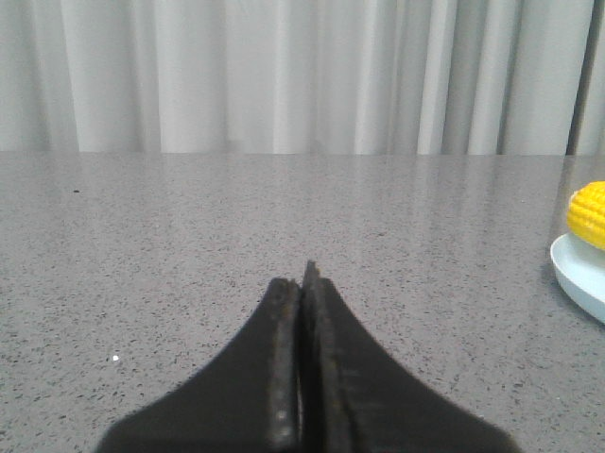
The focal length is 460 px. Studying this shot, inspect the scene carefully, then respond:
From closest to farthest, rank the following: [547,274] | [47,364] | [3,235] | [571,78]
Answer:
[47,364] → [547,274] → [3,235] → [571,78]

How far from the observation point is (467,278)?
34.6 cm

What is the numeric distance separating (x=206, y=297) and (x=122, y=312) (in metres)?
0.053

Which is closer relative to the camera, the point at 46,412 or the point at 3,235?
the point at 46,412

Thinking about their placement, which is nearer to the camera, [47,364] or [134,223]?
[47,364]

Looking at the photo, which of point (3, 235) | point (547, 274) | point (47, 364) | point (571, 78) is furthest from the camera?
point (571, 78)

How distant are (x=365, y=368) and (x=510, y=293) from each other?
0.290 metres

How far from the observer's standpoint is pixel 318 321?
0.296 ft

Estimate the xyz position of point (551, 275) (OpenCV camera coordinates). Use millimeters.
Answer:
(188, 53, 353)

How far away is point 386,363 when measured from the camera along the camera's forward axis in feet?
0.245

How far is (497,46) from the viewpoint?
71.5cm

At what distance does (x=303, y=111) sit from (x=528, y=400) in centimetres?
56.7

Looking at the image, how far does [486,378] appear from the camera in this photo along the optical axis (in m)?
0.243

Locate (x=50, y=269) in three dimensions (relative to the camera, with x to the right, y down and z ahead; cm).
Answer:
(-19.2, 4.9, 35.5)

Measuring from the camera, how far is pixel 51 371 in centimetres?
24.6

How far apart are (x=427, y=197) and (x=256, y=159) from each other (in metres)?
0.278

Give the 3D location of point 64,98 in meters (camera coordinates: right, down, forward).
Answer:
(-0.366, -0.164, 0.717)

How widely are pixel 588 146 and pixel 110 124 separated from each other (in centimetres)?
77.5

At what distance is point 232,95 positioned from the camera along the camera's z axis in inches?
28.36

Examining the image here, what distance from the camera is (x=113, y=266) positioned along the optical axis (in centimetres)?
36.1

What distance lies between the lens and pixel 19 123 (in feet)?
2.362

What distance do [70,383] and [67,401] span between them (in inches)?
0.53

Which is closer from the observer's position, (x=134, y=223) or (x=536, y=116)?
(x=134, y=223)
